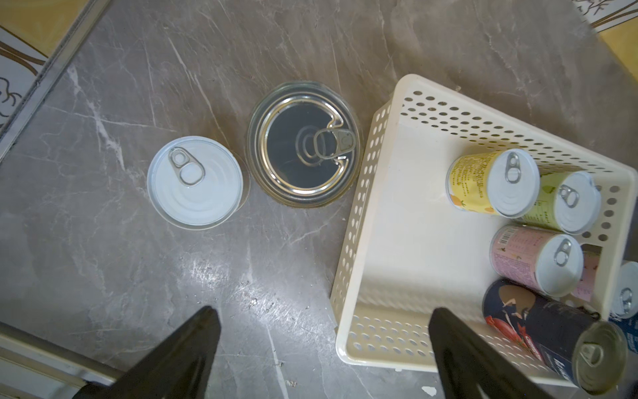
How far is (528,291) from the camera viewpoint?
0.979 ft

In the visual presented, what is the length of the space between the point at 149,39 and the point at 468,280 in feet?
1.603

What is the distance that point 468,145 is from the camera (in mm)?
304

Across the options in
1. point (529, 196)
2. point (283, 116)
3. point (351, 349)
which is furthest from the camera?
point (529, 196)

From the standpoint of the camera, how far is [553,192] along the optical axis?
0.909 ft

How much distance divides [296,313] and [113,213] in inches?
8.97

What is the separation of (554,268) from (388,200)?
0.222 m

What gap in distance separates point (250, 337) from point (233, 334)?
0.020m

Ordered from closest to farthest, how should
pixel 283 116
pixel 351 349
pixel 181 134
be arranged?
pixel 283 116
pixel 351 349
pixel 181 134

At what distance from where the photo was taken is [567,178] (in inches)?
10.82

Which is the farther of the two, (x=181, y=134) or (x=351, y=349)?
(x=181, y=134)

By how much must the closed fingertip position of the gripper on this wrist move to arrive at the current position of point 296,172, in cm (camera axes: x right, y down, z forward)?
(-1.8, -6.5, 6.8)

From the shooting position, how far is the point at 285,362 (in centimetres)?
27.9

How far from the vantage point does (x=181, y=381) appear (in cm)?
7.8

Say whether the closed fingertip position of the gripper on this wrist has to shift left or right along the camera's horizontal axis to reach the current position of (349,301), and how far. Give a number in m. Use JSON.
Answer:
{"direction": "right", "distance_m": 0.027}

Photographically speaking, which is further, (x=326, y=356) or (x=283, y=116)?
(x=326, y=356)

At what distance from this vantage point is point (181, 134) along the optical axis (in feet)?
0.794

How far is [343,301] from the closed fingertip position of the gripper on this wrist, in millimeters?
145

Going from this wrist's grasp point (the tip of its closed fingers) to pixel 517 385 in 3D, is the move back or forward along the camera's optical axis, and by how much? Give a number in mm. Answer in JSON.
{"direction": "back", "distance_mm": 38}

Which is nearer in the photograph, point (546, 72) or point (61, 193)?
point (61, 193)

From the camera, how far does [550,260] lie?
0.915 ft

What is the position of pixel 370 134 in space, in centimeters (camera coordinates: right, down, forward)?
(6.1, -6.8, 27.4)

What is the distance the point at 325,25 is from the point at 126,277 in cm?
34.9

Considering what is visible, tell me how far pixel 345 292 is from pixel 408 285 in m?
0.122

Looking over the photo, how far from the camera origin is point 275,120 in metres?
0.156

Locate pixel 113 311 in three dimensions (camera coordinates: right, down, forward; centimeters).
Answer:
(-22.2, 11.9, 23.8)

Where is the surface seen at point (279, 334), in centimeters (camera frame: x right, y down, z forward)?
(-5.1, 16.4, 27.6)
